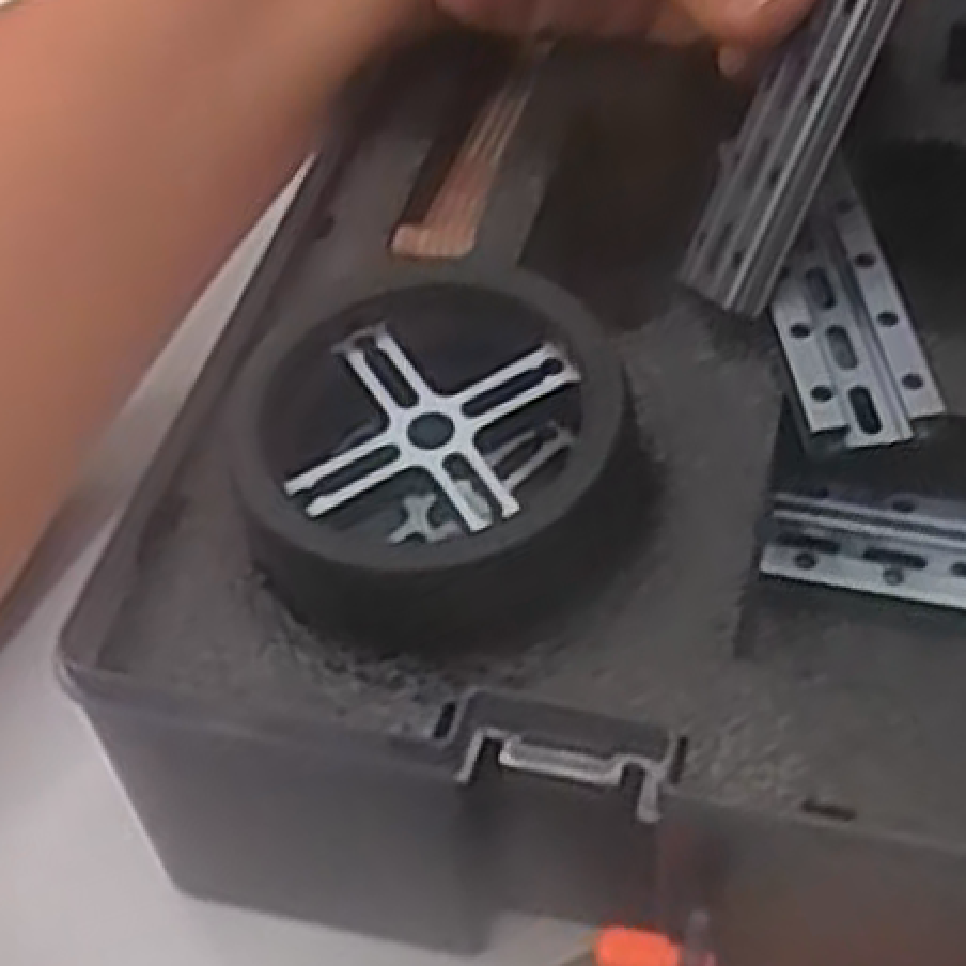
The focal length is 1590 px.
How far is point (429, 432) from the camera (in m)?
0.251
